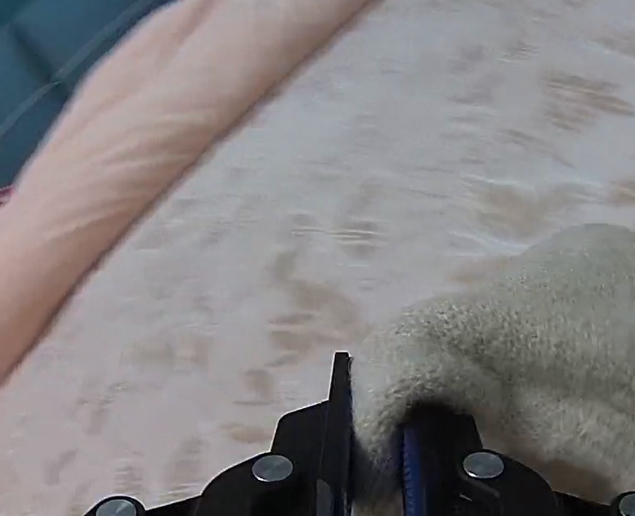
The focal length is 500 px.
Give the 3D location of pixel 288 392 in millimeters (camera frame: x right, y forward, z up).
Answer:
(-22, 351, -95)

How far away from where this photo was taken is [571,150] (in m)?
0.35

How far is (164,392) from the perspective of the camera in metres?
0.44

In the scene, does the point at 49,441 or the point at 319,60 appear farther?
the point at 319,60

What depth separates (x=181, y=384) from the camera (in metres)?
0.44

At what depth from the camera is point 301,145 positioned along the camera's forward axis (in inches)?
26.12

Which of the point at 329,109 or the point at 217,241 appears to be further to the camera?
the point at 329,109

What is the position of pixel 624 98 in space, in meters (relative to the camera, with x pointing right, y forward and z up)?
(0.249, 0.345, 0.131)

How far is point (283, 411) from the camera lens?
34.0cm

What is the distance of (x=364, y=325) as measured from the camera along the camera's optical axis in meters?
0.35

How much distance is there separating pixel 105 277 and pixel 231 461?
0.53 metres

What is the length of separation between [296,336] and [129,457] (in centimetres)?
19.2

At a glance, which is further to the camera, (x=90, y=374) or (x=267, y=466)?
(x=90, y=374)

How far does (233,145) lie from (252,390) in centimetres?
56.9

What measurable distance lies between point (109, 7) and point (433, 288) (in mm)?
1542

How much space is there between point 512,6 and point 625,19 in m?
0.21

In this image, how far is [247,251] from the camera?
54.0 centimetres

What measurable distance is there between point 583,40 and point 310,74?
543 millimetres

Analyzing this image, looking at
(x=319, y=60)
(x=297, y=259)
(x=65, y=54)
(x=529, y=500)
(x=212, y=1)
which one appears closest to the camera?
(x=529, y=500)

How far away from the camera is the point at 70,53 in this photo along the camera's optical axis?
1410mm

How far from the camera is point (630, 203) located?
279 mm

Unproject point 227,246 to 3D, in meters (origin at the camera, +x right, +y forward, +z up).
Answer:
(-0.104, 0.579, 0.013)

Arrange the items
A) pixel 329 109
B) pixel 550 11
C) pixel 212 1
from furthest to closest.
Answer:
pixel 212 1 → pixel 329 109 → pixel 550 11
